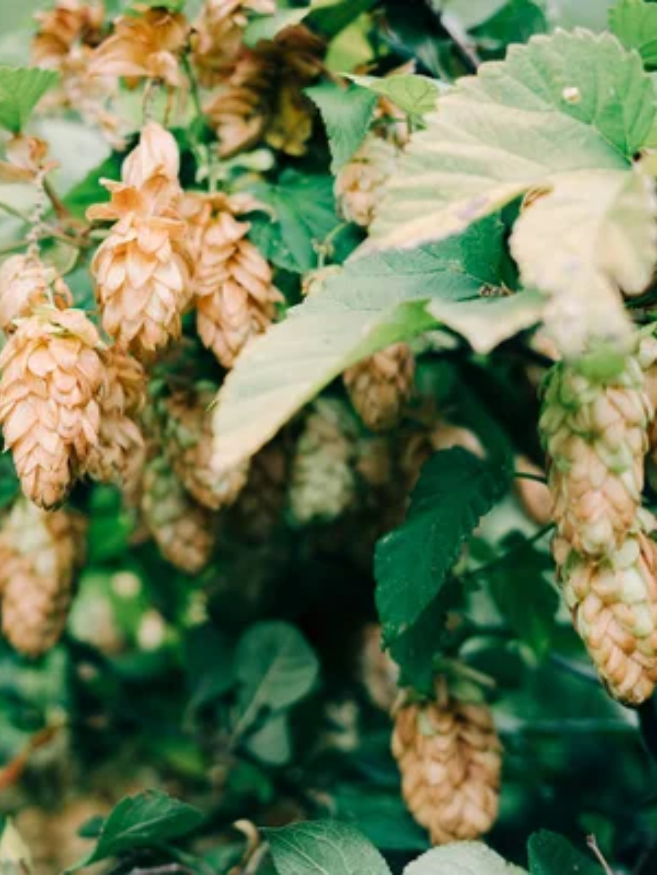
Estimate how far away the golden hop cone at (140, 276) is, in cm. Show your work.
Opposite edges: (123, 181), (142, 357)
Actual size ≈ 3.4 cm
Apparent size = √((142 - 123)² + (357 - 181)²) = 177 px
Focal length ≈ 2400 px
Depth = focal length · actual size / apparent size = 2400 · 3.4 / 177 = 46.1 cm
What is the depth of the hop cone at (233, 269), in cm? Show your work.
Opposite edges: (210, 193), (229, 368)
Actual size ≈ 3.6 cm
Apparent size = √((229 - 210)² + (368 - 193)²) = 176 px
Depth = focal length · actual size / apparent size = 2400 · 3.6 / 176 = 49.1 cm
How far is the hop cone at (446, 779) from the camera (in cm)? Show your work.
Opposite edges: (446, 695), (446, 844)
Actual size ≈ 3.1 cm
Apparent size = 844 - 695 = 149 px
Depth = focal length · actual size / apparent size = 2400 · 3.1 / 149 = 49.9 cm
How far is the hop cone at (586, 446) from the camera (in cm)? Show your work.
Opposite edges: (576, 367), (590, 557)
Actual size ≈ 3.5 cm
Apparent size = √((590 - 576)² + (557 - 367)²) = 191 px
Depth = focal length · actual size / apparent size = 2400 · 3.5 / 191 = 44.0 cm
